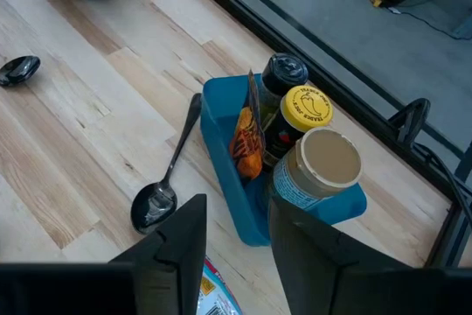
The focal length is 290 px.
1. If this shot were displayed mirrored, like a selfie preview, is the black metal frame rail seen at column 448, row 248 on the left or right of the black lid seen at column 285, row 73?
Left
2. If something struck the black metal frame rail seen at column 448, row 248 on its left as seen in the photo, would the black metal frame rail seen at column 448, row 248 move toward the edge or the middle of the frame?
The edge
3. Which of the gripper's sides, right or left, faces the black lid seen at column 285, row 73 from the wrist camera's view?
Right
